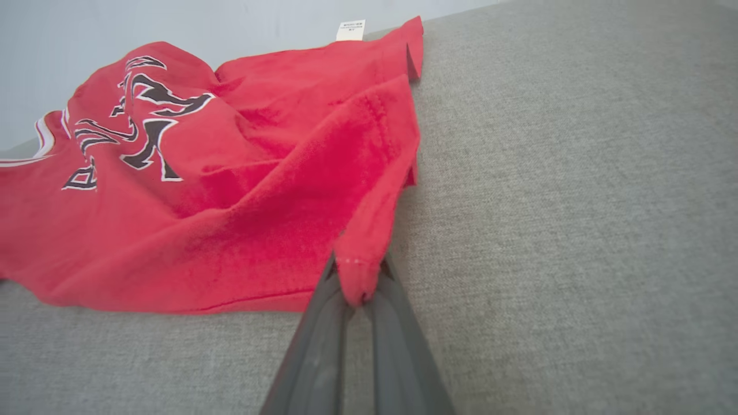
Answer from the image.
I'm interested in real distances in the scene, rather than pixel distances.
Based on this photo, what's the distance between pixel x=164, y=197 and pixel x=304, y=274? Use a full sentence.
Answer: The distance of pixel x=164, y=197 from pixel x=304, y=274 is about 10.8 centimetres.
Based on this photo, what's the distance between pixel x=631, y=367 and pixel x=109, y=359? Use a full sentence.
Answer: The distance of pixel x=631, y=367 from pixel x=109, y=359 is about 19.5 centimetres.
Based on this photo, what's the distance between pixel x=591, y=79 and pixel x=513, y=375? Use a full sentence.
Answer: The distance of pixel x=591, y=79 from pixel x=513, y=375 is about 17.1 centimetres.
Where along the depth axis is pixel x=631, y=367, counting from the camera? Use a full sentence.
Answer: The camera sees pixel x=631, y=367 at a depth of 8.0 centimetres.
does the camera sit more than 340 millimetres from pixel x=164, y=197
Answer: Nope
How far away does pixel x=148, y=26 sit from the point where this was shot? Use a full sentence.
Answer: Measured from the camera, pixel x=148, y=26 is 44.3 centimetres away.
